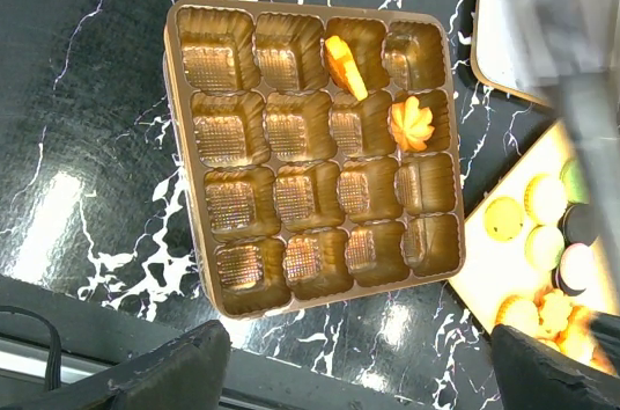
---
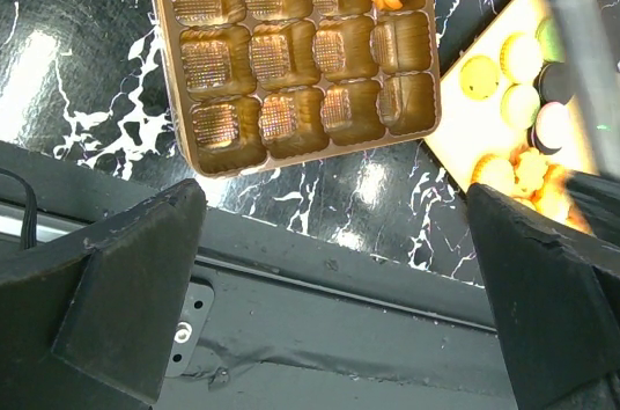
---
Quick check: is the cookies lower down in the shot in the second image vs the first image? no
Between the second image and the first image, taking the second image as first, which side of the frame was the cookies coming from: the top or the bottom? the top
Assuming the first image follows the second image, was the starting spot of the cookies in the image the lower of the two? no
